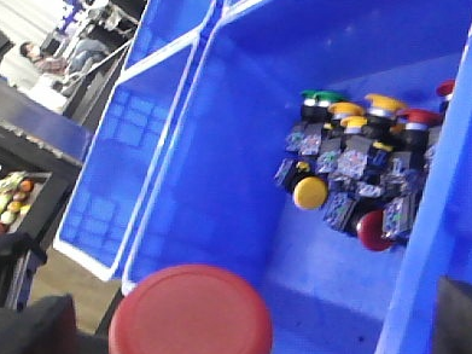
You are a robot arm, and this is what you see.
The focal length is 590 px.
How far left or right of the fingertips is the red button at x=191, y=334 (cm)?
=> 1.5cm left, roughly.
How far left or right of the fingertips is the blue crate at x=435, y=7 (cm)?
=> 15.5cm right, roughly.
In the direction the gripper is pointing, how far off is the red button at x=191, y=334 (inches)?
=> About 0.8in.
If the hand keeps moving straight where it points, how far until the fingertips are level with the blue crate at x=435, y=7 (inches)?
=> Approx. 15.8in.
